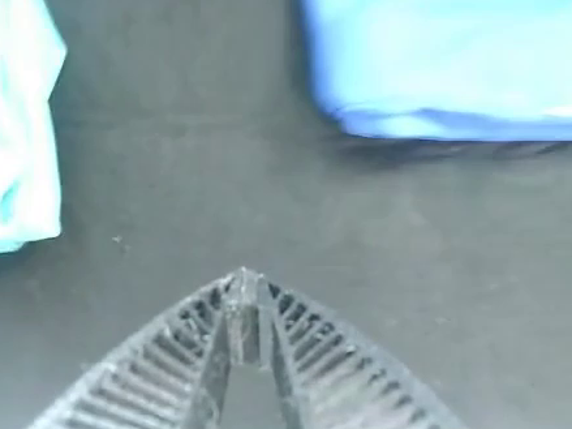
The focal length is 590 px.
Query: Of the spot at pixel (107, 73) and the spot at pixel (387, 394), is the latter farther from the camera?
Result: Nope.
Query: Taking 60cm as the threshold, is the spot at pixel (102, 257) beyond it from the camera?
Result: Nope.
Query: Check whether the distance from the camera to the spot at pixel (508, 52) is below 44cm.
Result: Yep.
